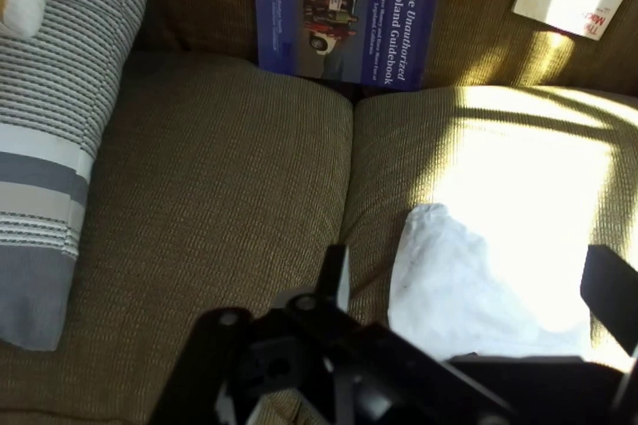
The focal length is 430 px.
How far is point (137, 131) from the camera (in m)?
0.466
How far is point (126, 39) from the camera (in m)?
0.449
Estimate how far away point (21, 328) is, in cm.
32.6
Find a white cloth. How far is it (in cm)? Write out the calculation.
Pixel: (460, 311)
Endpoints: (395, 259), (584, 356)
Apparent size = √((584 − 395)² + (356 − 259)²) = 212 px
Real size ≈ 18.9 cm
Depth = focal length × real size ÷ apparent size = 430 × 18.9 ÷ 212 = 38.3 cm
